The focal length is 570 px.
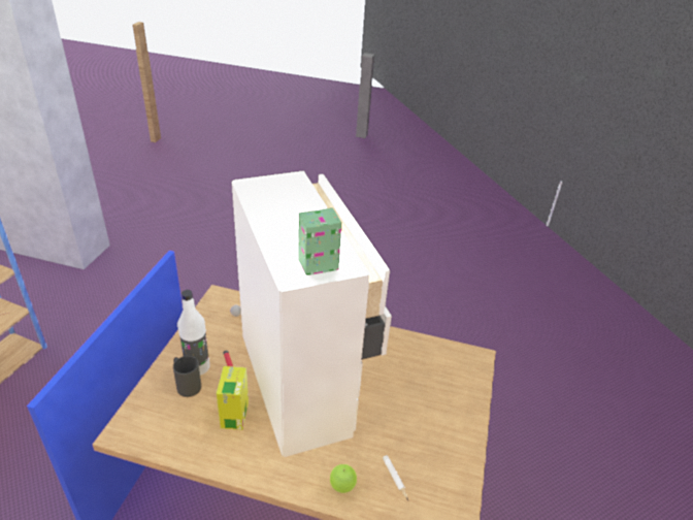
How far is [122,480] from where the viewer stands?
2.051m

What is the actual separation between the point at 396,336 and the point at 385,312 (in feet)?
1.869

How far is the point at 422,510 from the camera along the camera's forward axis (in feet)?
4.764

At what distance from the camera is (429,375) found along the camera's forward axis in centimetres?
181.6

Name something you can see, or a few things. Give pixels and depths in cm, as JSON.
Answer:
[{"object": "mug", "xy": [187, 381], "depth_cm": 164.8}, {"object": "box", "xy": [232, 397], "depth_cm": 152.7}, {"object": "bottle", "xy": [193, 332], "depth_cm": 165.1}]

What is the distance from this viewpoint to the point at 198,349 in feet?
5.567

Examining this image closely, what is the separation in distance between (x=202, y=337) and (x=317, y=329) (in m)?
0.530

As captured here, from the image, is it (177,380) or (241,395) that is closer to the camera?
(241,395)

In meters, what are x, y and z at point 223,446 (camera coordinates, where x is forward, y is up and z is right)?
(1.566, -0.509, -0.338)

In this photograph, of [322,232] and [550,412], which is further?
[550,412]

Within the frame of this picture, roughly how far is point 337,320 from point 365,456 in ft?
1.575

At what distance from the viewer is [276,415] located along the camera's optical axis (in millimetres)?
1516

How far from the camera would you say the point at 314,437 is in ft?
5.076

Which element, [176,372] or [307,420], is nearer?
[307,420]

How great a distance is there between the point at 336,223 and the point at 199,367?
2.656 feet

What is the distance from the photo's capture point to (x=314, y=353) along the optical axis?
134.6cm

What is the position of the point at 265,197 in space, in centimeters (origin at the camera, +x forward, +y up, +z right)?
(149.2, 16.3, -21.1)

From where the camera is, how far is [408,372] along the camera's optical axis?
1818 mm
